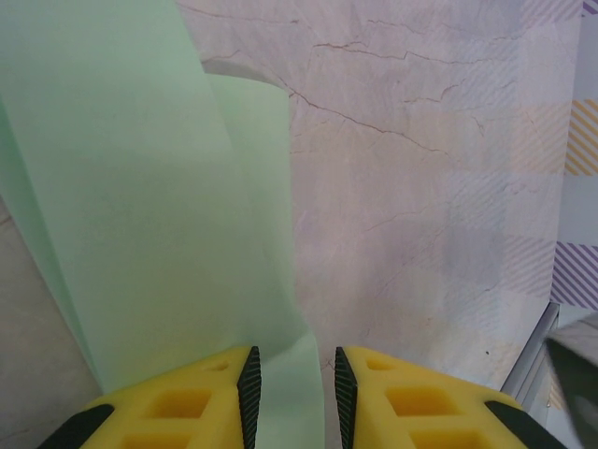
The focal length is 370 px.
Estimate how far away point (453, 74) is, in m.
0.163
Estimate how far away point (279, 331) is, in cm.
10.5
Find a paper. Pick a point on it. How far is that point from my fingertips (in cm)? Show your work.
Where the fingertips would meet: pixel (296, 364), depth: about 9.3 cm
Paper: pixel (140, 187), depth: about 7.1 cm
Ahead = object depth - fingertip depth = 7.1 - 9.3 = -2.2 cm
Right of the fingertips: about -3.1 cm
Down from the fingertips: about -4.3 cm
Distance = sqrt(ahead^2 + right^2 + down^2) = sqrt((-2.2)^2 + (-3.1)^2 + (-4.3)^2) = 5.7 cm
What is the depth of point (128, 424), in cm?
5.7
